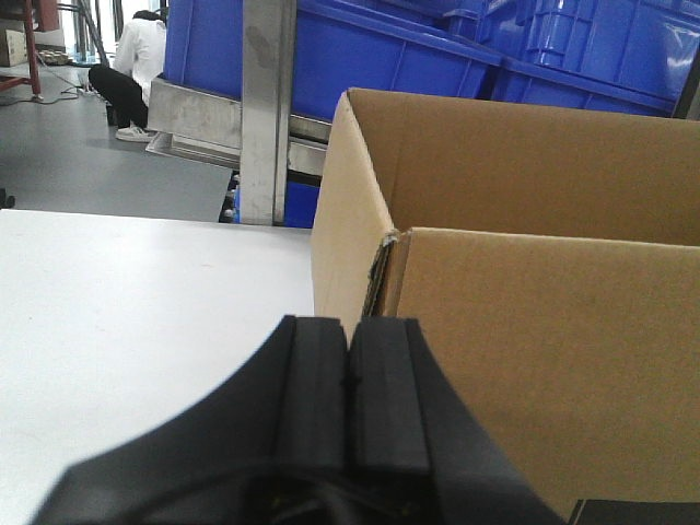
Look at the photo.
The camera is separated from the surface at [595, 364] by 9.1 inches.
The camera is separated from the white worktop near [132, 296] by 23.9 inches.
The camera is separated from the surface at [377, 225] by 8.8 inches.
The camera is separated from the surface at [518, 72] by 31.8 inches.
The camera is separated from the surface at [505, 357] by 9.0 inches.
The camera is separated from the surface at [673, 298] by 8.7 inches.
